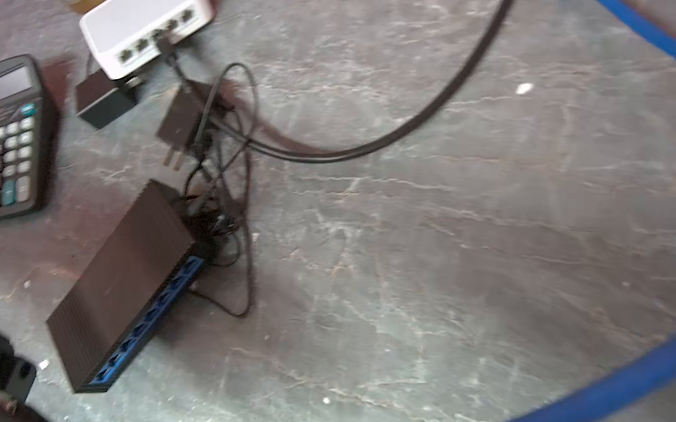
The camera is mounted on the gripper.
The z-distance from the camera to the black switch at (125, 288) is 27.1 centimeters.
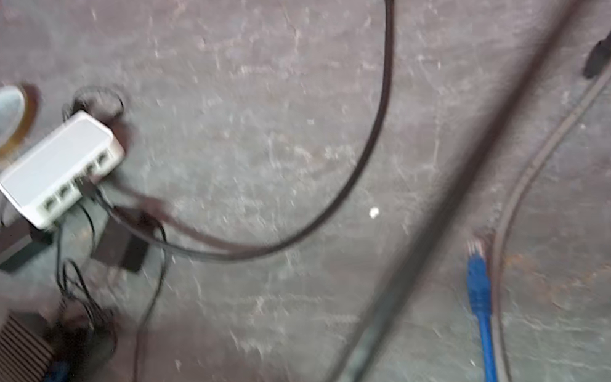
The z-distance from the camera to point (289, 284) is 31.0 centimeters.
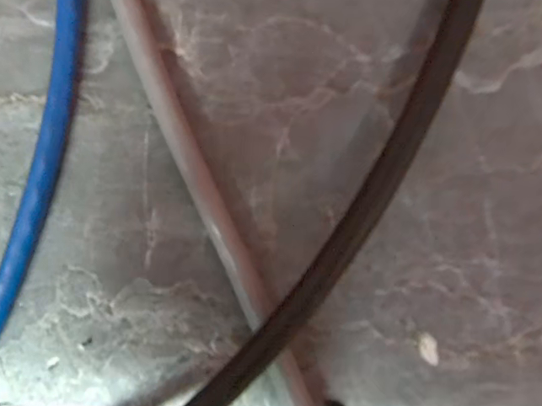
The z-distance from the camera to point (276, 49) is 12.6 centimeters.
